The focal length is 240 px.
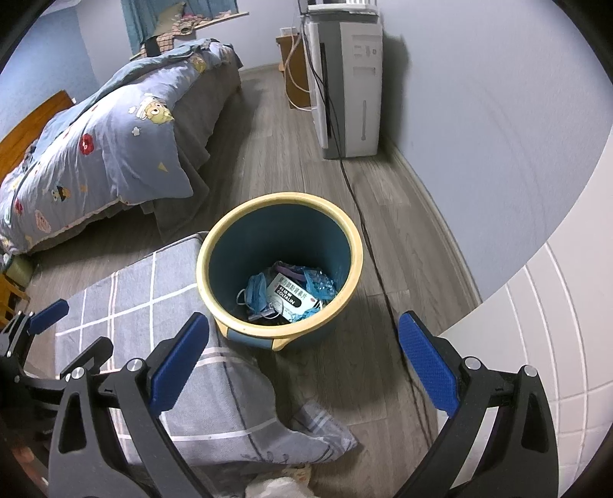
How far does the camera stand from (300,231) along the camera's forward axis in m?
0.47

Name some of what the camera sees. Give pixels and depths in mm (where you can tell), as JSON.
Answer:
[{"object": "white appliance", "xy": [349, 88], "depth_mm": 667}, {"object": "white medicine box", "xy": [293, 298], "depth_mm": 483}, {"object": "blue patterned quilt", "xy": [107, 142]}, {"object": "crumpled blue mask", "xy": [256, 293], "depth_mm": 479}, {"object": "grey checked cushion", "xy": [153, 307], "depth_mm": 356}, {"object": "white panel", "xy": [541, 331]}]

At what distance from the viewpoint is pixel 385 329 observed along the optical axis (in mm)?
518

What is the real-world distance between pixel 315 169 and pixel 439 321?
2.277 feet

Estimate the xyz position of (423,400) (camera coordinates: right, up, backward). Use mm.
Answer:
(273, -339, -404)

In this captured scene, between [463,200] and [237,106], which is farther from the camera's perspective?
[237,106]

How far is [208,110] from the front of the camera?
981mm

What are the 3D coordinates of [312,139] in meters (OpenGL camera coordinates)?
(0.040, 0.531, -1.034)

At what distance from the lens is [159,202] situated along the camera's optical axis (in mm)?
676

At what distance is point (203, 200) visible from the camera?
0.80 meters

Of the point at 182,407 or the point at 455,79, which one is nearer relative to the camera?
the point at 182,407

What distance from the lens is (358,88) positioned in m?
0.67

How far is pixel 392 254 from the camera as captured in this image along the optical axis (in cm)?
63.5

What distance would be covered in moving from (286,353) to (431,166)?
0.66m

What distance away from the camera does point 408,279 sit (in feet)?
1.92

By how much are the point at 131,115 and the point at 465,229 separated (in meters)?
0.95

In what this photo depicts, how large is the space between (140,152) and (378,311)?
774 mm

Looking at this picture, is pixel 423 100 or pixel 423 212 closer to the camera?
pixel 423 100
